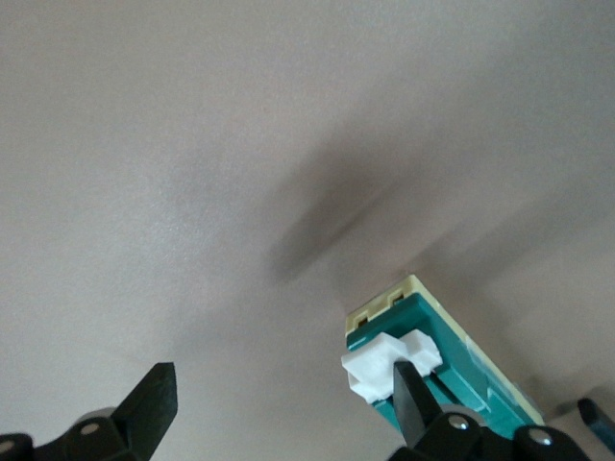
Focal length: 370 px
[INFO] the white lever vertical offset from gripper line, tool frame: 9 millimetres up
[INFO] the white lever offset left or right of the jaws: 41 millimetres to the right
